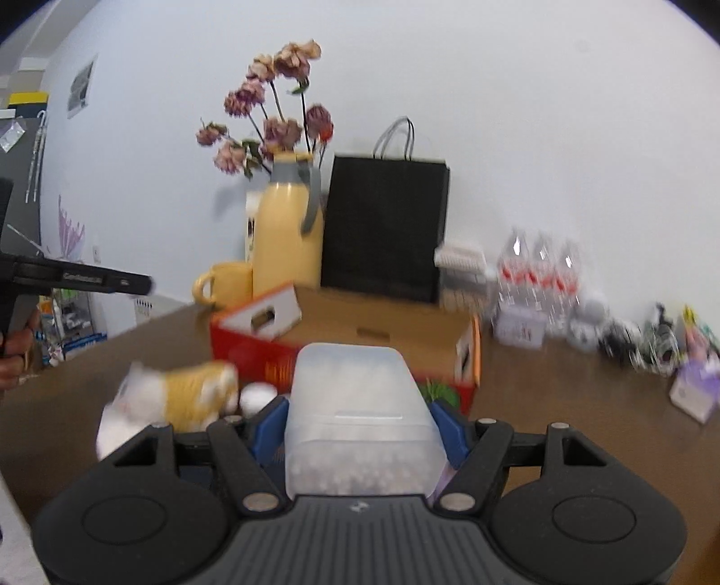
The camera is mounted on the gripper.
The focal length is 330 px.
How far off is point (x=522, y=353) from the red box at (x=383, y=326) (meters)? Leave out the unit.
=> 0.269
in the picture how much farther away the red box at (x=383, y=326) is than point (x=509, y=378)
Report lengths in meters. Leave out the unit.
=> 0.092
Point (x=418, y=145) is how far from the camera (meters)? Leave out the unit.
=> 0.689
